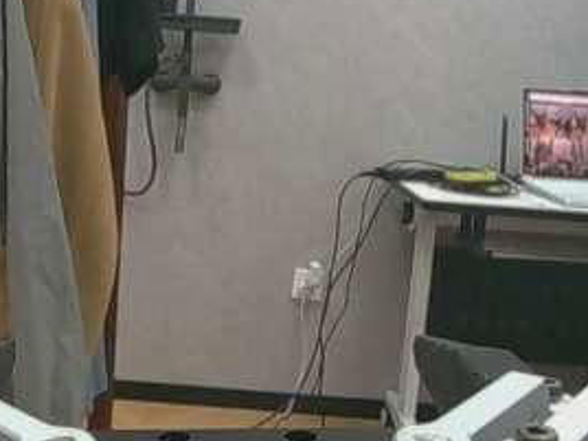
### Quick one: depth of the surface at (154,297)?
Maybe 2489 millimetres.

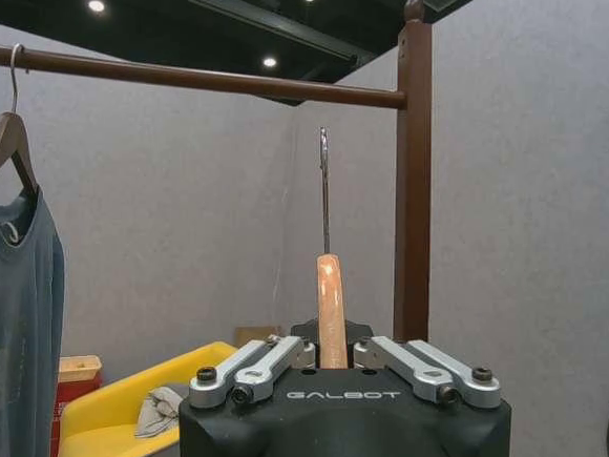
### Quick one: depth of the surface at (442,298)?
Maybe 1495 millimetres.

